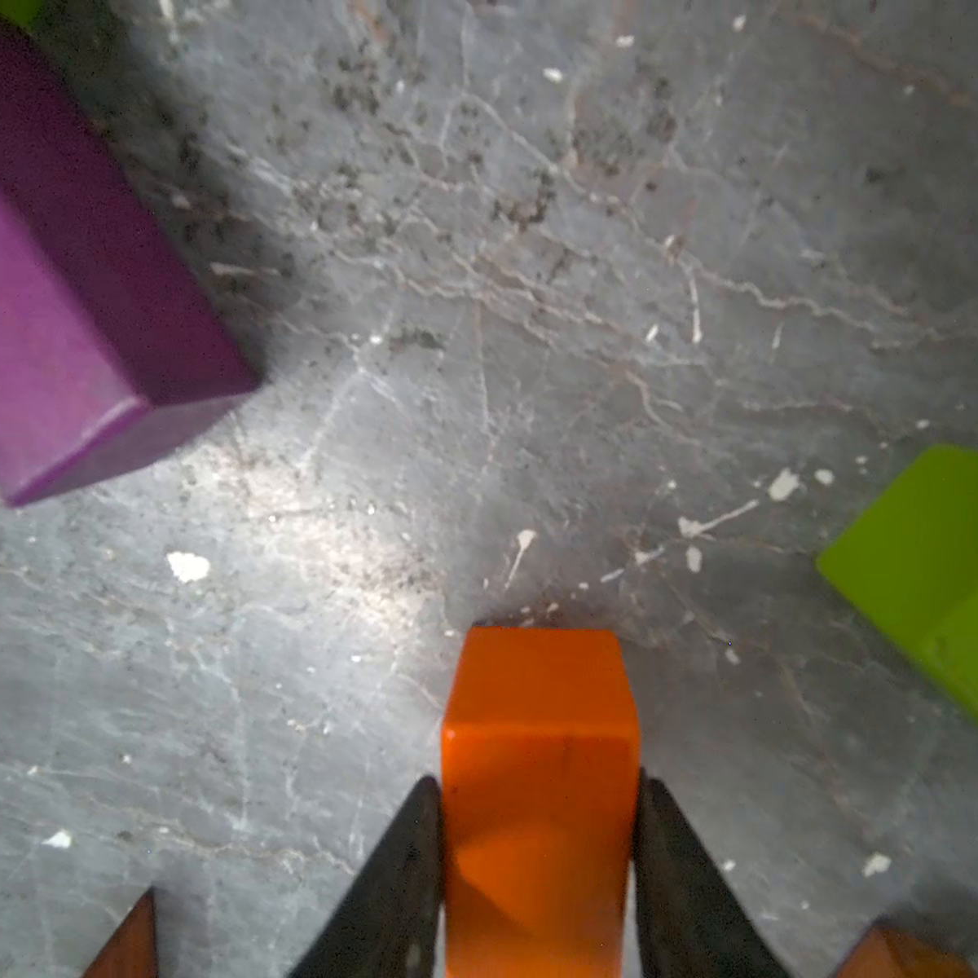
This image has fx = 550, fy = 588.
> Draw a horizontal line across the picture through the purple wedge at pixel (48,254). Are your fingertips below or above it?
below
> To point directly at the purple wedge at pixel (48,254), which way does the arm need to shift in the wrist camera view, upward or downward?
up
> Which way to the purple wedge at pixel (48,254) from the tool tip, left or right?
left
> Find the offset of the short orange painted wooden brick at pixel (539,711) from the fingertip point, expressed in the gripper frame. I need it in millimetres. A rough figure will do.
left 2, then up 23, then back 3
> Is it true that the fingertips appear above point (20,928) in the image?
yes
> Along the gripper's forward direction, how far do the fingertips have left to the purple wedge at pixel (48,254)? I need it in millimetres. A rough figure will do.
8
